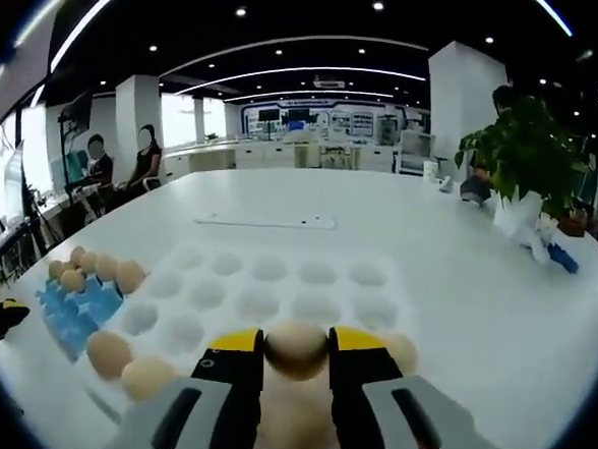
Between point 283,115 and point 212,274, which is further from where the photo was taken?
point 283,115

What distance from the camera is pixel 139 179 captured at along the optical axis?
1.81 meters

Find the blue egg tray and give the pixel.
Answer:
[74, 306]

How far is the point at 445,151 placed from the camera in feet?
8.45

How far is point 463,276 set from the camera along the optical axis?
244mm

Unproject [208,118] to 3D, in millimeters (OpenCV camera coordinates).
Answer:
(-2687, -3194, 5482)

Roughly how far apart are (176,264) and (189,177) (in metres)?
0.85

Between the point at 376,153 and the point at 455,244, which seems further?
the point at 376,153

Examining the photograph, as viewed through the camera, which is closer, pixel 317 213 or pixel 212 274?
pixel 212 274

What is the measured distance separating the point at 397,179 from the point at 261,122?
5709mm

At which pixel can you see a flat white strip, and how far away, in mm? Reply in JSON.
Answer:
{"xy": [267, 221], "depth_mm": 431}

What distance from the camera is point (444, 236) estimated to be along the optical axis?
0.35m

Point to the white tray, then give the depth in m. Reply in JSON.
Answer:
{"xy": [273, 281], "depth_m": 0.214}

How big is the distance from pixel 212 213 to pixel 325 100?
647.7 centimetres

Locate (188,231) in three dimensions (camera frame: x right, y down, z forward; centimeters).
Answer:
(-22.4, 1.4, 39.6)

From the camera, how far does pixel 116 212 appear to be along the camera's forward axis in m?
0.54

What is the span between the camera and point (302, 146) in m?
2.62

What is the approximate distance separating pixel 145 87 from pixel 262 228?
4.75 metres

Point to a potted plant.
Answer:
(522, 164)

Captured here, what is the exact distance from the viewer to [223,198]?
0.59 m

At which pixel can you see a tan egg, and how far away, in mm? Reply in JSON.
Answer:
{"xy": [295, 346], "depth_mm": 93}

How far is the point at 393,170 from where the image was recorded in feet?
7.97
